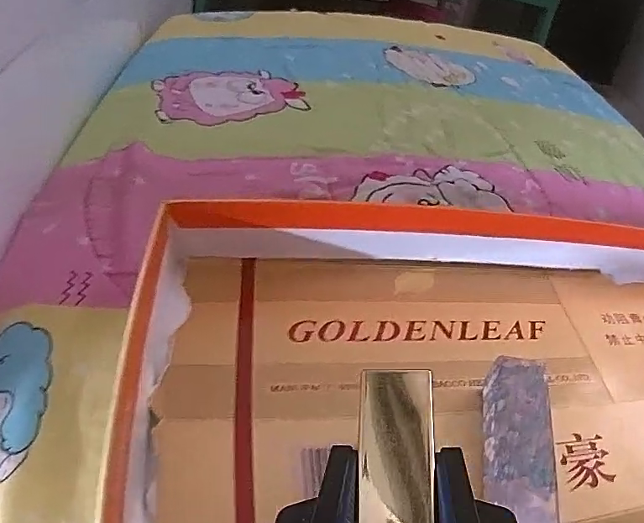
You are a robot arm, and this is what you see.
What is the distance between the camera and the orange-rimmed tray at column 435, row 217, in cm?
Approximately 22.9 cm
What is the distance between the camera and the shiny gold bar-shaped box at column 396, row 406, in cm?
Approximately 11.8 cm
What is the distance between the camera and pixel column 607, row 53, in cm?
Approximately 200.5 cm
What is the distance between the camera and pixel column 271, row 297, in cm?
Approximately 22.0 cm
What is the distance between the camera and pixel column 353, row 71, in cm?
Approximately 43.8 cm
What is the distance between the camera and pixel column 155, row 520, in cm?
Approximately 14.3 cm
